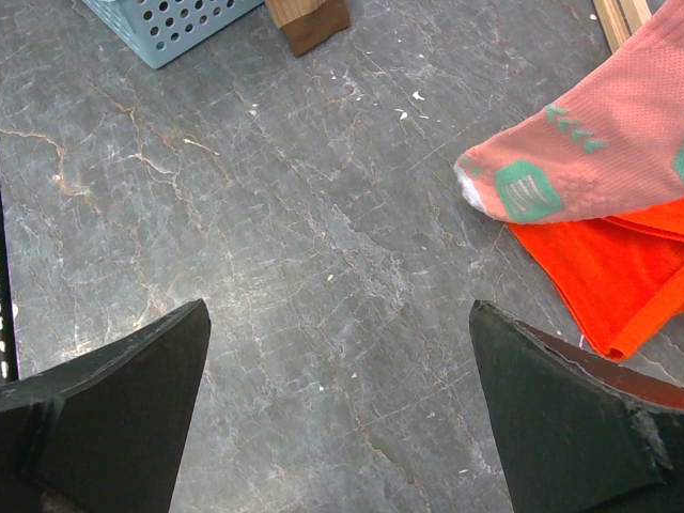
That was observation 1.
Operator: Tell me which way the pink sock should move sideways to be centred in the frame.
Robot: Left
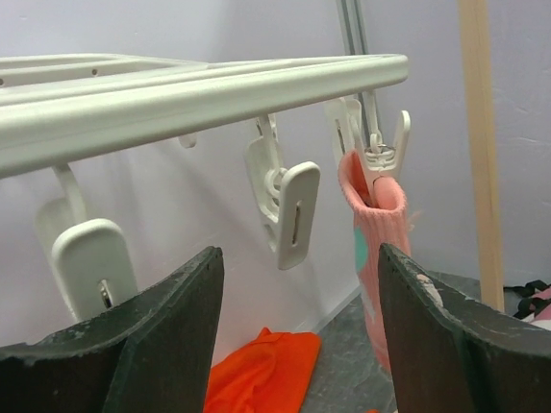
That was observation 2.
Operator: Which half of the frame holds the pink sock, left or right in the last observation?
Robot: Right
